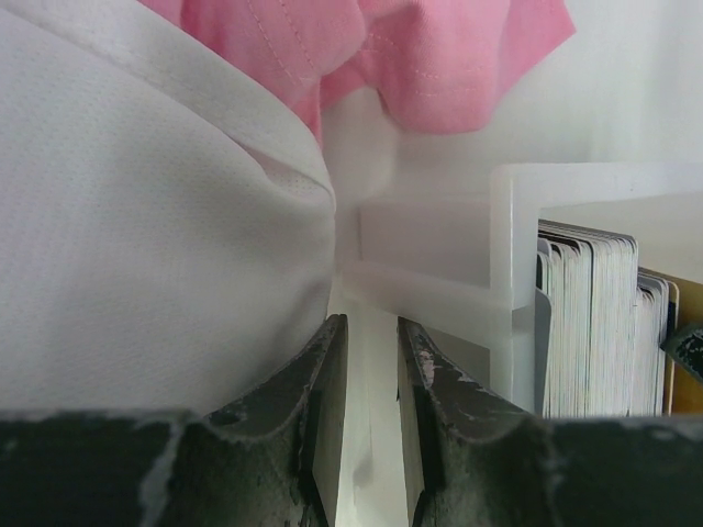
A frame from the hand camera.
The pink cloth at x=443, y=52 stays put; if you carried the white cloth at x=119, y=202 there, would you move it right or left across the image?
Right.

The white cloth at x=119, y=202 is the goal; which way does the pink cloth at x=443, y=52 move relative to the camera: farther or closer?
Closer.

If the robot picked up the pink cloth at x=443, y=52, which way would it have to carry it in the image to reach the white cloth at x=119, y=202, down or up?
Down.

